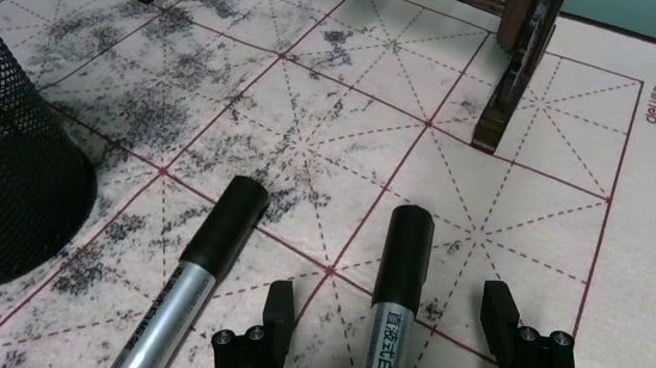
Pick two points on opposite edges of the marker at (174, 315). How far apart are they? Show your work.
Physical size ≈ 1.5 cm
Endpoints: (154, 302), (189, 324)
Apparent size = √((189 − 154)² + (324 − 302)²) = 41 px
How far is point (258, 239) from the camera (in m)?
0.212
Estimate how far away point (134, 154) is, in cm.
23.9
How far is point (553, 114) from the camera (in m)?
0.267
